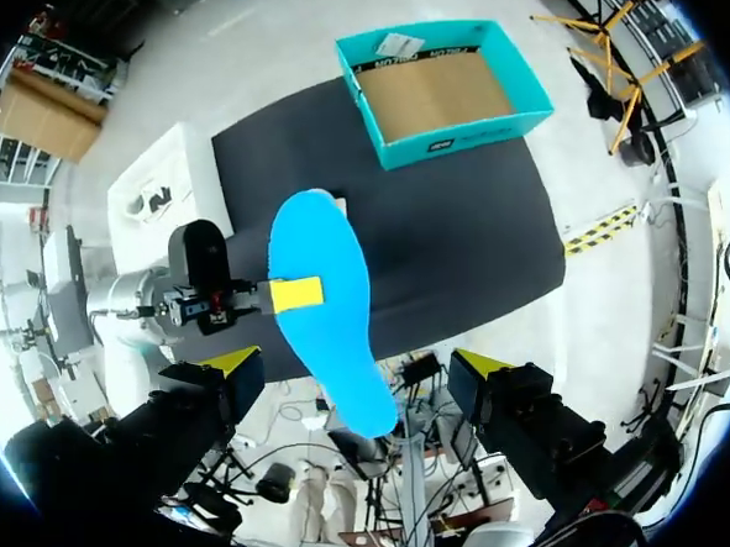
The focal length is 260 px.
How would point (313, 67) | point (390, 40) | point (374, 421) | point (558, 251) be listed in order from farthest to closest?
point (313, 67) → point (558, 251) → point (390, 40) → point (374, 421)

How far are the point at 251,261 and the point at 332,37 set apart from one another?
5.431 ft

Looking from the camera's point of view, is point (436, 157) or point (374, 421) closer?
point (374, 421)

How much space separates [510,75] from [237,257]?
0.837m

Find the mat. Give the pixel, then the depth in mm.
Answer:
(455, 242), 567 mm

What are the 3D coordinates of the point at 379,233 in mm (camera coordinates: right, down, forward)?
(33, -88, 577)

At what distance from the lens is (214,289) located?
0.206 m

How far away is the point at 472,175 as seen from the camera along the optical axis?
545 millimetres

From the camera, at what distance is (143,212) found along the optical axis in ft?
1.804

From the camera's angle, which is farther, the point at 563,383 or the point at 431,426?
the point at 563,383

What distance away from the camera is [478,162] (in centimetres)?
54.0

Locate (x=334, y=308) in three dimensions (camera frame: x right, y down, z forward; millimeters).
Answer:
(-25, 28, 213)

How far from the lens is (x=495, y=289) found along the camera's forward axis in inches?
22.52

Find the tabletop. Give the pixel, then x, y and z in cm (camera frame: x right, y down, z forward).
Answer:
(519, 269), at (37.8, -0.5, 56.2)

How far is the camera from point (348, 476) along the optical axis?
1.391 metres

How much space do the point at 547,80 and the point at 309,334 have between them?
6.917 ft

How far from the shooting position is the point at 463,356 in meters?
0.102

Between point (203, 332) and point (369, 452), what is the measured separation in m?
1.277

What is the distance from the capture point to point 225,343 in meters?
0.642
